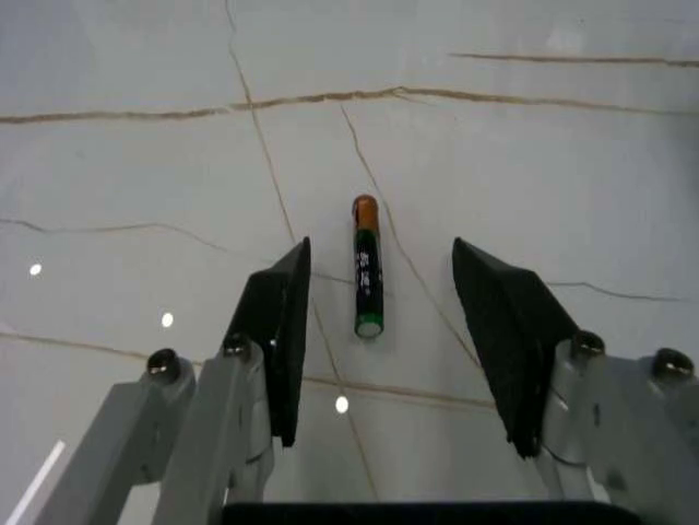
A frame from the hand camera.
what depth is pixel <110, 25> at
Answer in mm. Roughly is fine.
227 millimetres.
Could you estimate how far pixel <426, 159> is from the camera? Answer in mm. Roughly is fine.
151 millimetres.
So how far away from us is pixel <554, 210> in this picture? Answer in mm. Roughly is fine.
134 millimetres.
